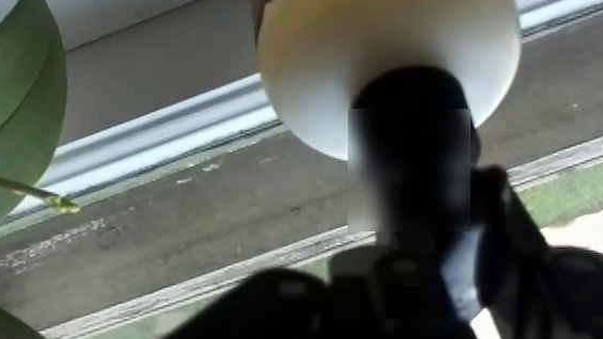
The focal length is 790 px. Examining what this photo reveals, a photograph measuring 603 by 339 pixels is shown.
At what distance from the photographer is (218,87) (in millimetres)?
312

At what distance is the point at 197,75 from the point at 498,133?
0.157 metres

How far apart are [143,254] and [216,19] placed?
136mm

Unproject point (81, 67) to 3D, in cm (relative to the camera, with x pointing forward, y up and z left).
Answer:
(34.5, 4.5, 9.6)

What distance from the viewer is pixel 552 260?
0.129m

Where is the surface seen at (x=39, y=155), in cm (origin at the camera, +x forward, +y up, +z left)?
(27.8, 0.5, 9.2)

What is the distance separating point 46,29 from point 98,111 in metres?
0.047

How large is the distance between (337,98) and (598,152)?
0.272 meters

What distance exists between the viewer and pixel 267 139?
0.334m

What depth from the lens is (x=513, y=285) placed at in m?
0.138

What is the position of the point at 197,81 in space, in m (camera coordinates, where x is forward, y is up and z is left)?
(0.318, 0.036, 0.042)

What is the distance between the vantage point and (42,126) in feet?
0.915

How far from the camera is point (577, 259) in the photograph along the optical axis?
130mm

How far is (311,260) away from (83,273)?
121 mm

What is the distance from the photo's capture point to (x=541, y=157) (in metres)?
0.398

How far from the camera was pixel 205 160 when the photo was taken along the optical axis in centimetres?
33.3

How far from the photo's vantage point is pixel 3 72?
0.833ft

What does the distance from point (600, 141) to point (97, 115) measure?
246mm
